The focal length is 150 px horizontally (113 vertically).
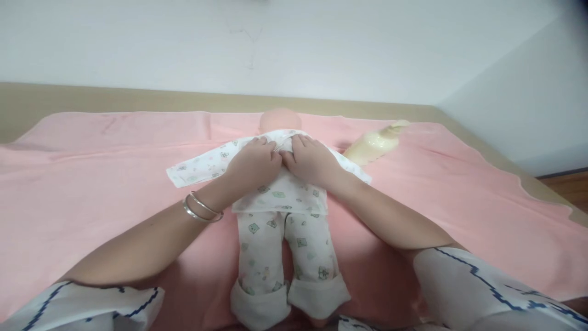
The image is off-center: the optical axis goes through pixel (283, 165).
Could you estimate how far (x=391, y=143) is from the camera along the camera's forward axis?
11.53 inches

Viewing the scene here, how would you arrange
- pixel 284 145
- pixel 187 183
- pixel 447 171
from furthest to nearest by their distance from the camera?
pixel 447 171 → pixel 187 183 → pixel 284 145

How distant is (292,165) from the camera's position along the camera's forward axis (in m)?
0.252

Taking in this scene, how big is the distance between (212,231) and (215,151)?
20.6 centimetres

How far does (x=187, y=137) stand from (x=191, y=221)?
31.1 cm

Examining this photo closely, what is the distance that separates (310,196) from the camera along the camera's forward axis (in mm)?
264

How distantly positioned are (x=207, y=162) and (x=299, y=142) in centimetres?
20.2

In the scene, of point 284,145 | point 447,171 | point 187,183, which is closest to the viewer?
point 284,145

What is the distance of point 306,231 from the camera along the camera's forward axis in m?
0.241

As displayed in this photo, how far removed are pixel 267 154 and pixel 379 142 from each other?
23.2cm

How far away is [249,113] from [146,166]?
0.324 metres

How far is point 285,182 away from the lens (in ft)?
0.832

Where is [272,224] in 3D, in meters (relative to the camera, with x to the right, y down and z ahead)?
(-0.019, 0.132, 0.245)

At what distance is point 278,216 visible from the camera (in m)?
0.264

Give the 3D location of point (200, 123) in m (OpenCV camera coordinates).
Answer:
(-0.243, -0.161, 0.425)

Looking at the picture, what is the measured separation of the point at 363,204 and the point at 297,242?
13.4 cm

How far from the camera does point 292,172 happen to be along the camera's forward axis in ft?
0.846

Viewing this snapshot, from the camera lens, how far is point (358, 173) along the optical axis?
34.2cm

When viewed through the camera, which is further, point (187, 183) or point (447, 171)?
point (447, 171)

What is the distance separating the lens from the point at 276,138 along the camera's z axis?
0.303 metres

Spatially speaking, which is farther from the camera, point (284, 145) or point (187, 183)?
point (187, 183)

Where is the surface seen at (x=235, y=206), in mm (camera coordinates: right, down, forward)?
(-88, 100, 263)

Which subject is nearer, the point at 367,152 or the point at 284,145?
the point at 284,145
